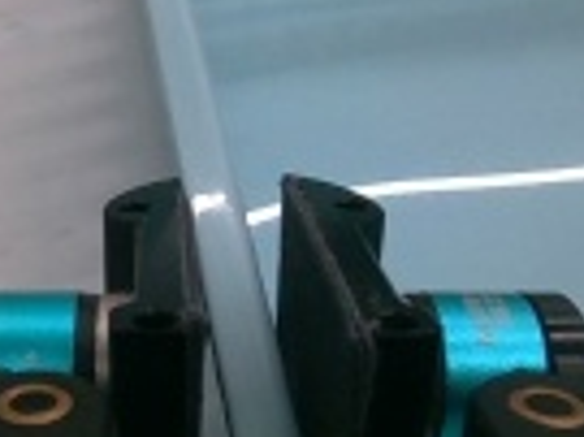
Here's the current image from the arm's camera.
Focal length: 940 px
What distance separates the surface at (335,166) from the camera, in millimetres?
I'd estimate 214 mm.
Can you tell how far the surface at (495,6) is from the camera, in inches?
The surface at (495,6) sits about 10.0 in away.
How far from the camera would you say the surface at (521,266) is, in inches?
Depth: 7.9 in.
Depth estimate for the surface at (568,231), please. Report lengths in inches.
8.2 in from the camera.
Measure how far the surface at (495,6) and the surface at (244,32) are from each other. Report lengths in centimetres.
About 6.6 cm apart.
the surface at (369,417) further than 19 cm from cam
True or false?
False
